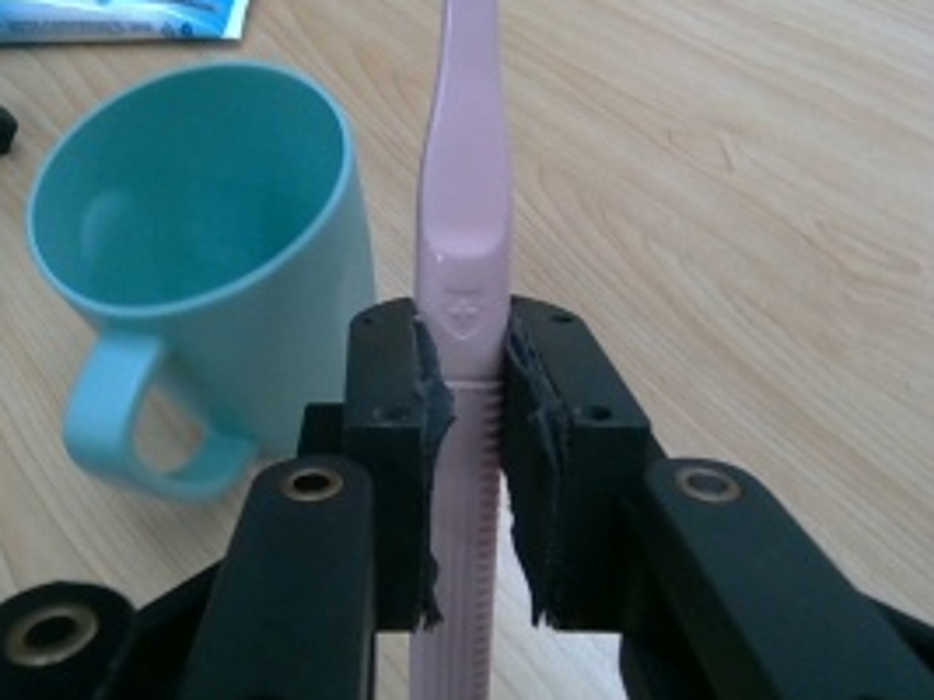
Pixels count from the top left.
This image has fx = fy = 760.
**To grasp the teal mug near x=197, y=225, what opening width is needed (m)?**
0.074 m

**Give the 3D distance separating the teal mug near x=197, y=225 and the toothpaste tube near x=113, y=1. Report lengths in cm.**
21.9 cm

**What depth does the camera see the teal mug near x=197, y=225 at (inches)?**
9.4 in

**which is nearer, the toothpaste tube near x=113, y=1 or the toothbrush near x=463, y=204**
the toothbrush

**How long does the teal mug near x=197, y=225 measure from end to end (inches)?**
4.7 in

